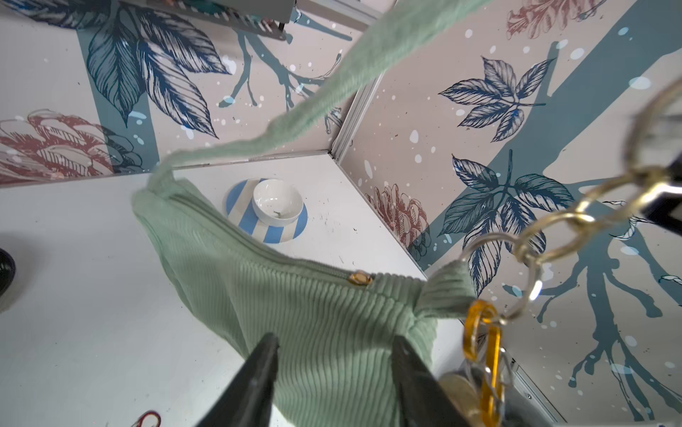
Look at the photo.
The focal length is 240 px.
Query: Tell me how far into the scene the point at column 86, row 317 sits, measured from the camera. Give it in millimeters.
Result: 356
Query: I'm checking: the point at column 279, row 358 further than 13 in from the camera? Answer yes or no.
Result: no
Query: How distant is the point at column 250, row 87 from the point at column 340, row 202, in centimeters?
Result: 38.7
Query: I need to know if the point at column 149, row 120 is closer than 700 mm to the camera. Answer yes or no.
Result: yes
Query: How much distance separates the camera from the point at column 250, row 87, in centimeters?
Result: 62.1
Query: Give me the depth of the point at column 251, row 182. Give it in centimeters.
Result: 64.5
